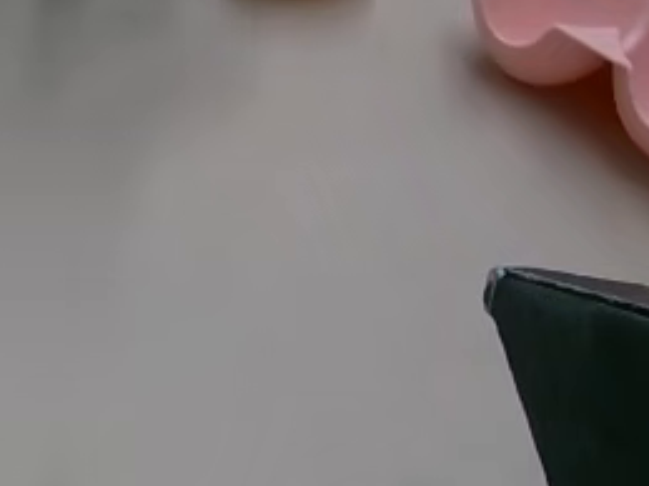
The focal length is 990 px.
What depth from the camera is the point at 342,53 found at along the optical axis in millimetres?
297

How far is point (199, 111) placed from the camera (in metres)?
0.271

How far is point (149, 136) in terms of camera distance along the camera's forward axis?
0.853 feet

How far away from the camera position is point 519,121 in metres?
0.289

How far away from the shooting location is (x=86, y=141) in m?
0.255

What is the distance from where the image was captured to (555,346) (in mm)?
97

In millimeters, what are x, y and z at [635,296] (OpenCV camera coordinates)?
(25, 4, 88)

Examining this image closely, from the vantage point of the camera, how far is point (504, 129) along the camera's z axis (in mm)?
286

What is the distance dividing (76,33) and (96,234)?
80mm

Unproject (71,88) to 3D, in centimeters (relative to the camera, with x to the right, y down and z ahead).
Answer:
(-7.0, -4.3, 26.7)

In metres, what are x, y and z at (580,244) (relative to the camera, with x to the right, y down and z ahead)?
(0.061, 0.000, 0.261)

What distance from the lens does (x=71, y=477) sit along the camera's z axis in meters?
0.190

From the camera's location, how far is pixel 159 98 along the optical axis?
271 millimetres
